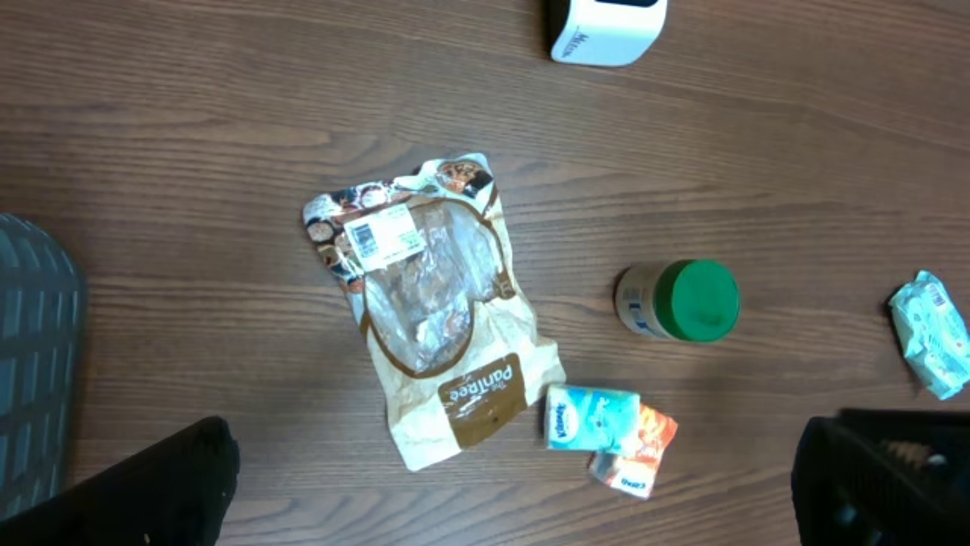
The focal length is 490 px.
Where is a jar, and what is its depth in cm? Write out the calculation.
Location: (678, 296)
Edge pixels: (616, 301), (738, 301)
Span in pixels = 738 - 616 = 122 px
Actual span ≈ 9.9 cm
Depth = focal length × actual span / span in pixels = 490 × 9.9 / 122 = 39.8 cm
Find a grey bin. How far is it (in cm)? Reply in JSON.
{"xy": [41, 279], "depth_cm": 25.4}
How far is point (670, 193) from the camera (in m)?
0.48
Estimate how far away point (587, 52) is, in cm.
42.8
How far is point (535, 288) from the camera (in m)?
0.43
